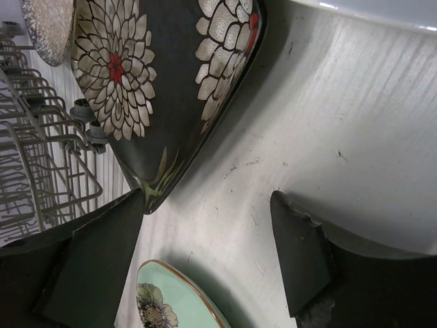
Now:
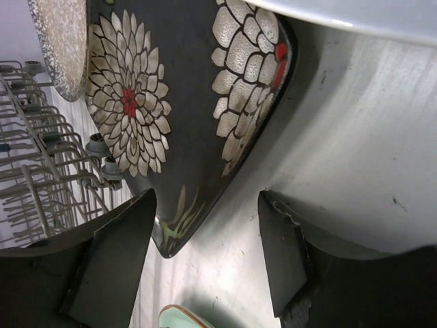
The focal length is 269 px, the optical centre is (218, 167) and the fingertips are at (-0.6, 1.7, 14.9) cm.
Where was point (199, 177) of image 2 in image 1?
[180, 138]
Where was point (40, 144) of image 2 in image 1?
[24, 105]
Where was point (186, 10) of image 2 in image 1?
out of view
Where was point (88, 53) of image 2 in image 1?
[75, 16]
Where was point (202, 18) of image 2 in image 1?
out of view
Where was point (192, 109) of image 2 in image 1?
[176, 75]
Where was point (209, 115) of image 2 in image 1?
[191, 80]
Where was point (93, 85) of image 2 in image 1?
[79, 49]
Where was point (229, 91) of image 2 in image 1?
[211, 58]
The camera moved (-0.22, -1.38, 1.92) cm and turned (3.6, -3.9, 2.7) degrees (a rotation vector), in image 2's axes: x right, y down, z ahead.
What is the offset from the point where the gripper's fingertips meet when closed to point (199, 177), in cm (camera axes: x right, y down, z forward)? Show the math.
In image 1: (180, 138)
Lens distortion: small
Without the rotation = (180, 138) rotated by (-3.6, 3.9, -2.7) degrees = (198, 157)
Parallax in y = 157 - 177 = -20 px
Pixels from centre = 157 - 167 = -10 px
Depth = (focal length · move down - pixels from centre · move ahead) / parallax = (269 · (-1.38) - (-10) · 1.92) / (-20) = (-371.22 - (-19.2)) / (-20) = -352.02 / (-20) = 17.6 cm
Right of the camera = (x - centre x) · depth / focal length = (199 - 218) · 17.6 / 269 = -1.2 cm
Down from the camera = (y - centre y) · depth / focal length = (177 - 167) · 17.6 / 269 = 0.7 cm
Offset = (right, down, depth) - fingertips = (-1.2, 0.7, 17.6) - (-0.6, 1.7, 14.9) = (-0.6, -1.0, 2.7) cm
Between the fingers? no
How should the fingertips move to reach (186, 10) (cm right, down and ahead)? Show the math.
In image 1: out of view, so can't triangulate
Depth by eye ≈ 15.0 cm
Right of the camera = (x - centre x) · depth / focal length = (186 - 218) · 15.0 / 269 = -1.8 cm
Down from the camera = (y - centre y) · depth / focal length = (10 - 167) · 15.0 / 269 = -8.8 cm
Offset = (right, down, depth) - fingertips = (-1.8, -8.8, 15.0) - (-0.6, 1.7, 14.9) = (-1.2, -10.5, 0.1) cm
Between the fingers? no
